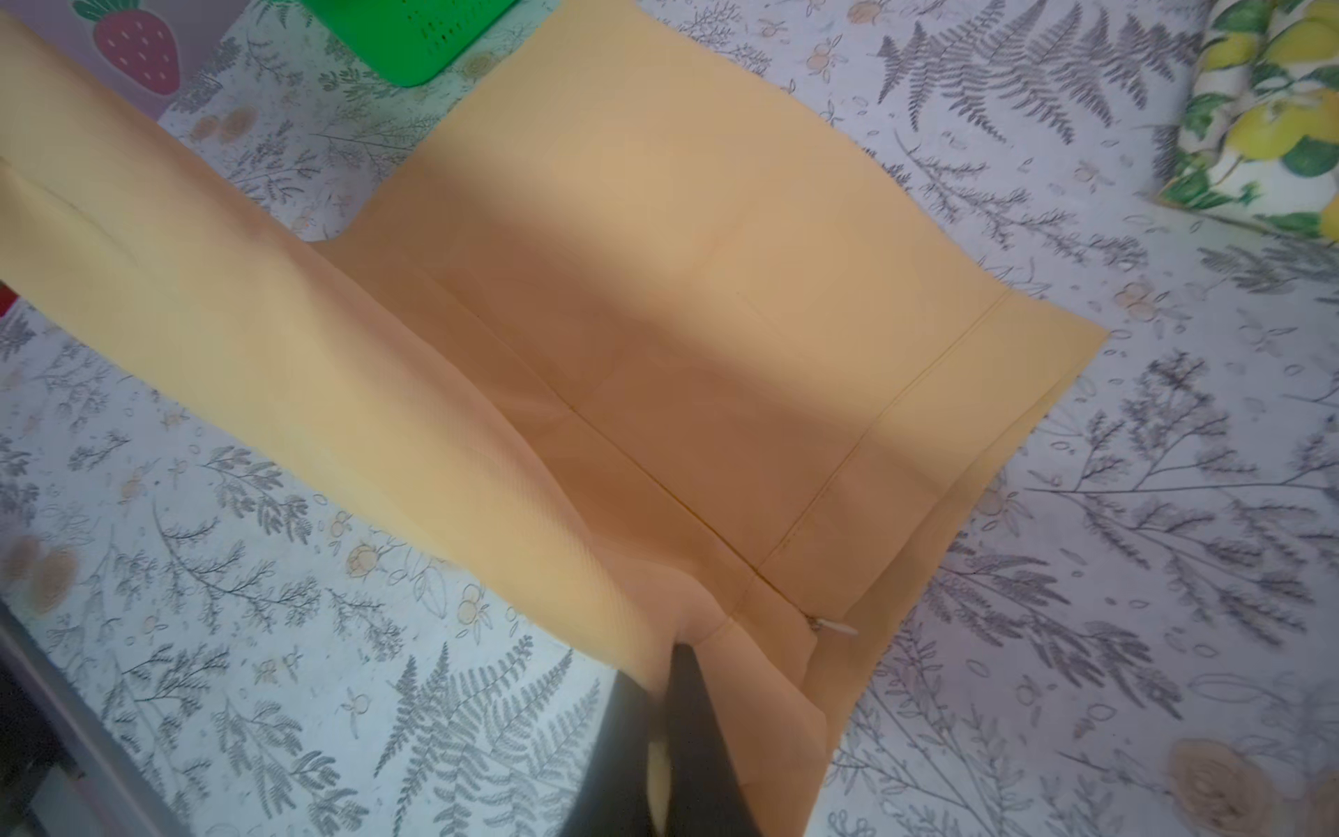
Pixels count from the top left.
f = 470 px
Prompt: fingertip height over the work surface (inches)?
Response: Roughly 5.0 inches

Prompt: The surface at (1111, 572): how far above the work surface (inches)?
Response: Roughly 0.0 inches

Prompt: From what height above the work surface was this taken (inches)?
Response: Roughly 9.1 inches

